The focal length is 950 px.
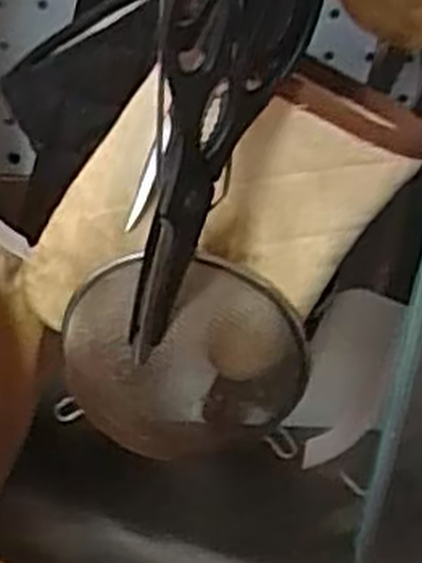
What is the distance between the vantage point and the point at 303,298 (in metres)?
0.53

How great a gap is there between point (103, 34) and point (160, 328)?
16.0 cm

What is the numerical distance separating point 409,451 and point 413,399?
3.8 cm

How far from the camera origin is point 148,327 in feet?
1.63

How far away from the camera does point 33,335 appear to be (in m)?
0.59

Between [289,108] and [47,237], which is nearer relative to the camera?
[289,108]

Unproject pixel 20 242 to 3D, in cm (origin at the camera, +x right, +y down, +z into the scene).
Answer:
(-10.1, -2.1, 50.4)

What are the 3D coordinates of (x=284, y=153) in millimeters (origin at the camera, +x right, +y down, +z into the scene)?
(36, -63, 496)

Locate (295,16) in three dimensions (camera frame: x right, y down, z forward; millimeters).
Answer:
(37, -117, 454)

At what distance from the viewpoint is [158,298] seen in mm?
494

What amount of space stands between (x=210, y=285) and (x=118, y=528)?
1.496 feet

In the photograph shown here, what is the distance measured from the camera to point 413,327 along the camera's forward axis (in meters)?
0.53

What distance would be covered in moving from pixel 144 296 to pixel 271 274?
0.07m

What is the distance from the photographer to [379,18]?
0.53 meters

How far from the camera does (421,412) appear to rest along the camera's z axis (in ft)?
1.81

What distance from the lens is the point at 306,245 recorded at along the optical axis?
51.6 centimetres

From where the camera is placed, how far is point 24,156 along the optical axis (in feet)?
2.20

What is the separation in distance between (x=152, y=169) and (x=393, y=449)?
0.718 ft

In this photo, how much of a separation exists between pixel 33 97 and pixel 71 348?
0.465ft

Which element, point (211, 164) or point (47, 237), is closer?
point (211, 164)
